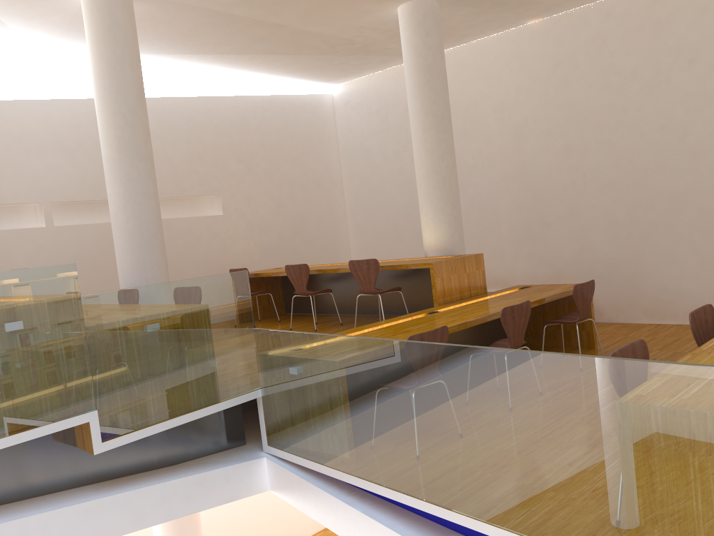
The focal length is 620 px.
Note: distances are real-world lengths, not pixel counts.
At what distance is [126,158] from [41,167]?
1.89m

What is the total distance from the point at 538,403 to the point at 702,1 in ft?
17.4

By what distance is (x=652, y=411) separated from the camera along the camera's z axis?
6.70ft

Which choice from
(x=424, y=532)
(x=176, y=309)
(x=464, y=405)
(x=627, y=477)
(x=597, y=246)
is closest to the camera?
(x=627, y=477)

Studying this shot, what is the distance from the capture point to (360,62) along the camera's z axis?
27.0 ft

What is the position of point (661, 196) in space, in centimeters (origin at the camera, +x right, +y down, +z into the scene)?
(312, -73, 635)

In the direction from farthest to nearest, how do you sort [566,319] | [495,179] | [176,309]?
[495,179] → [566,319] → [176,309]

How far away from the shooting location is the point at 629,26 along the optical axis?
20.9 feet

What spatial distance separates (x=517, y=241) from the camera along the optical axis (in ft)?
24.9

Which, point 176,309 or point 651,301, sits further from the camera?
point 651,301

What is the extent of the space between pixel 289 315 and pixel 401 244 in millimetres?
2094

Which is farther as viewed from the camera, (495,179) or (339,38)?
(495,179)

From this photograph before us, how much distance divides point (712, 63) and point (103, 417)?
6051 millimetres

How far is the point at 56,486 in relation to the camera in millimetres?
3260

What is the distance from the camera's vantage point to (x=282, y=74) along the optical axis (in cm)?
850

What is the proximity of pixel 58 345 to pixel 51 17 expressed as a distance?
4.08m

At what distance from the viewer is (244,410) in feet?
16.2

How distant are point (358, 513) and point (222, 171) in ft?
19.0

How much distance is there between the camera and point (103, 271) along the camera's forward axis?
7.00 m

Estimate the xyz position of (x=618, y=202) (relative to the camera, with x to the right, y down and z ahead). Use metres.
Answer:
(2.82, -0.70, 6.66)

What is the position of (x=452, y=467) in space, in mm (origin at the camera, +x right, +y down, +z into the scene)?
(427, 892, 2772)

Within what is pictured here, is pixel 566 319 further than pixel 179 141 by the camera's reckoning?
No

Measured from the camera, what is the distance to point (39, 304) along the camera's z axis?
3.02m
